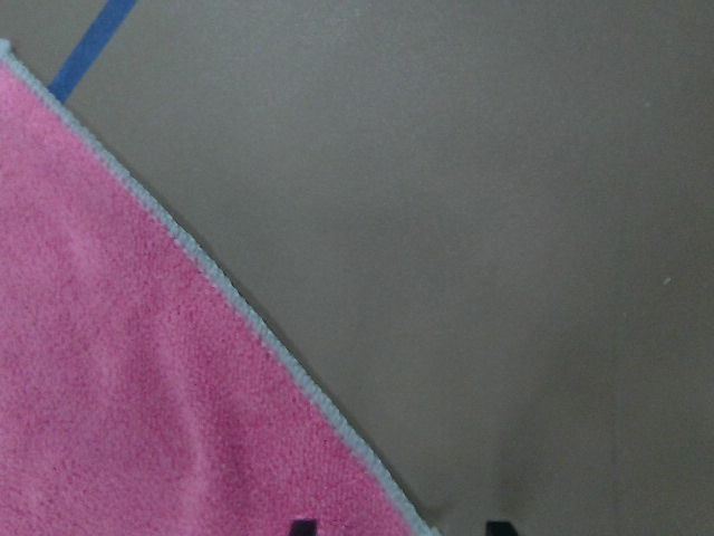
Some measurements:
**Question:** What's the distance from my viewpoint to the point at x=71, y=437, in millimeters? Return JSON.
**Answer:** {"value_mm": 194}

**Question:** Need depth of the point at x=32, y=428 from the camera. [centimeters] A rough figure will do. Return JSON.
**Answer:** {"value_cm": 20}

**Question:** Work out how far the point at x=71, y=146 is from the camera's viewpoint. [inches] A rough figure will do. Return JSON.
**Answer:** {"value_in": 8}

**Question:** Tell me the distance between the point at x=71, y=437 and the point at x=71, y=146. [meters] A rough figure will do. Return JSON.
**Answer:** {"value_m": 0.11}

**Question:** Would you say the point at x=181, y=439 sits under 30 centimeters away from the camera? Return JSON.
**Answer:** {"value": true}

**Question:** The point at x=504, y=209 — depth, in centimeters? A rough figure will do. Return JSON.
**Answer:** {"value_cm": 16}

